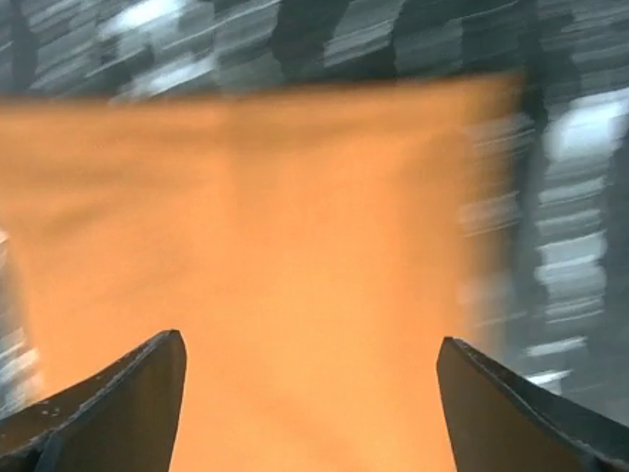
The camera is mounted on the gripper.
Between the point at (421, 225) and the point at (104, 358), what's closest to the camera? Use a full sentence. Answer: The nearer to the camera, of the point at (421, 225) and the point at (104, 358), is the point at (421, 225).
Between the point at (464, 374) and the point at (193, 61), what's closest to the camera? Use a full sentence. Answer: The nearer to the camera, of the point at (464, 374) and the point at (193, 61), is the point at (464, 374).
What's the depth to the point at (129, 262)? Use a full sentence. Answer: The image puts the point at (129, 262) at a depth of 28.7 centimeters.
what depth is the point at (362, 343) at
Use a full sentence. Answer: The range from the camera to the point at (362, 343) is 27.2 centimeters.
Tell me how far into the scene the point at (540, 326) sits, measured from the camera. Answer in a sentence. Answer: The camera's distance to the point at (540, 326) comes out to 25.4 centimeters.
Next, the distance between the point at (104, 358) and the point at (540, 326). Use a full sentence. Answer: The straight-line distance between the point at (104, 358) and the point at (540, 326) is 22.4 centimeters.
